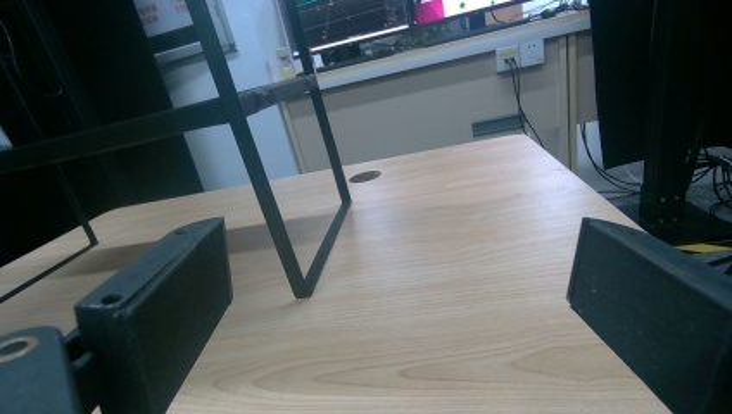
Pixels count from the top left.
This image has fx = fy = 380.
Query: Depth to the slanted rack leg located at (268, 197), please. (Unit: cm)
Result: 21.8 centimetres.
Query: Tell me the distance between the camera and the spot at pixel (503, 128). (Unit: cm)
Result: 155.7 centimetres.
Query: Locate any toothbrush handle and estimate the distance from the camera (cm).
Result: Not visible.
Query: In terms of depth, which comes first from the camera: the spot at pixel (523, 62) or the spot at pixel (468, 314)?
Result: The spot at pixel (468, 314).
